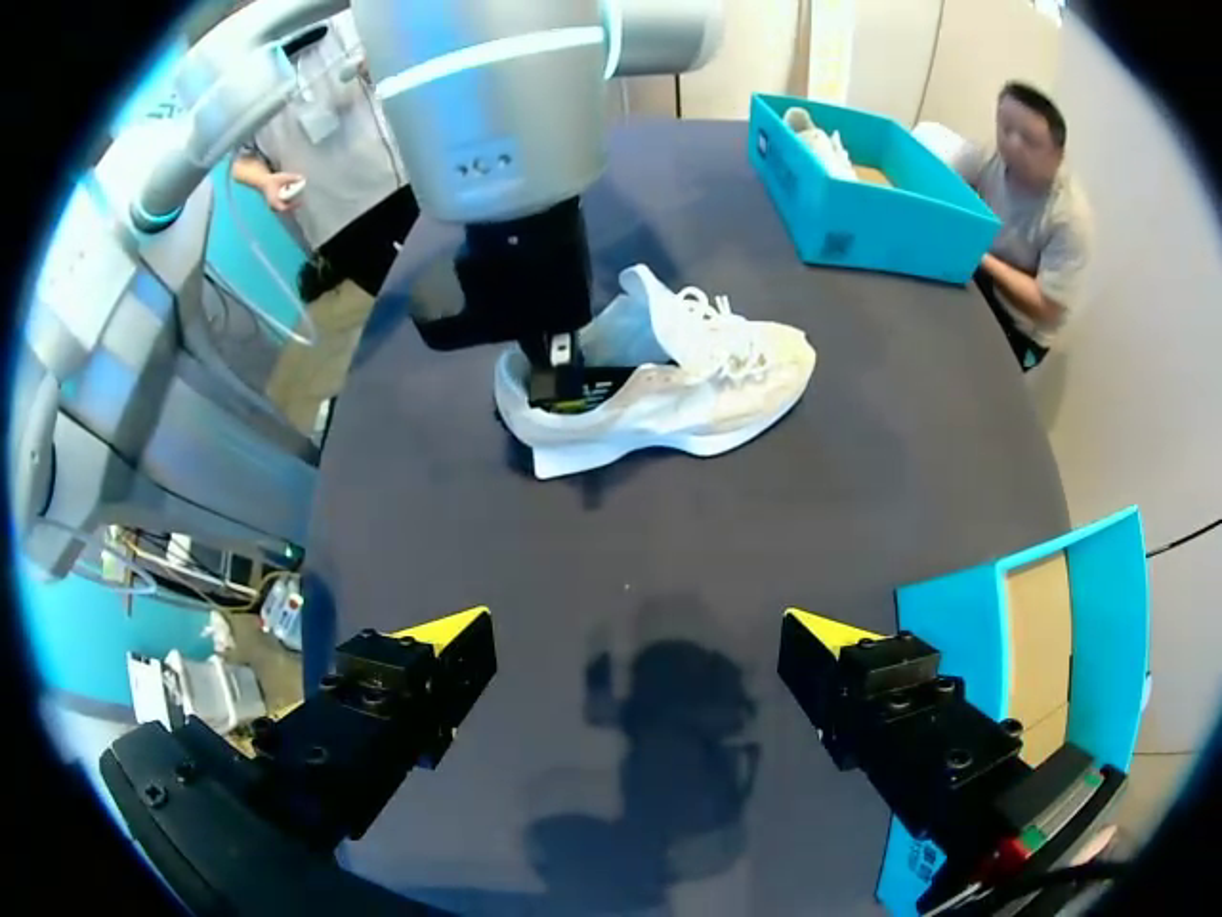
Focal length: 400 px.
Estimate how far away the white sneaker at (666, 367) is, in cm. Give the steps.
True size ~ 21.5 cm
Endpoints: (531, 451), (746, 319)
Apparent size = sqrt((746 - 531)**2 + (451 - 319)**2) = 252 px
Distance = focal length * true size / apparent size = 400 * 21.5 / 252 = 34.1 cm
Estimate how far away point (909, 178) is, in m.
0.46
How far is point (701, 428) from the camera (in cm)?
33.3
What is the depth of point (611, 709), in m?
0.29
